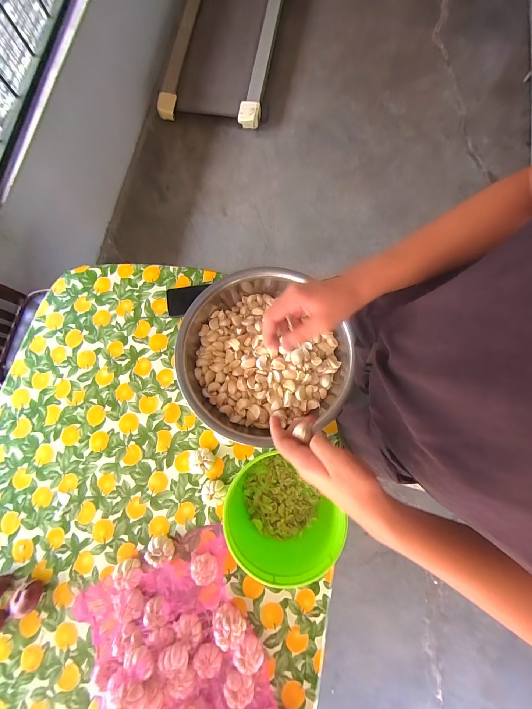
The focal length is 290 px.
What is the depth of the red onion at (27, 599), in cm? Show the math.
Opposite edges: (35, 579), (14, 619)
Physical span ≈ 9.5 cm
Span in pixels = √((35 − 14)² + (619 − 579)²) = 45 px
Distance from the camera = focal length × physical span ÷ span in pixels = 290 × 9.5 ÷ 45 = 61.2 cm
